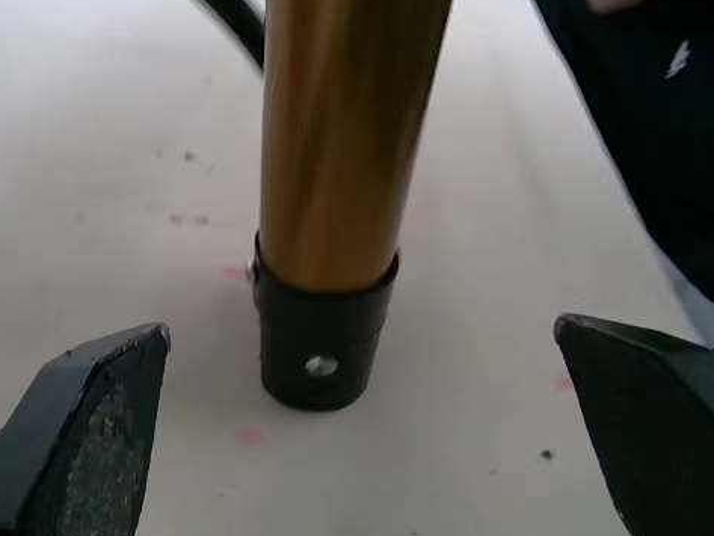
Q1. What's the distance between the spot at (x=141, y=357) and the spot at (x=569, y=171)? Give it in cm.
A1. 17.9

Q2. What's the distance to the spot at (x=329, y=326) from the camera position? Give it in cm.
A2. 11.3

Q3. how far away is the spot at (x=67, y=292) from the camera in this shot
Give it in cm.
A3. 13.5

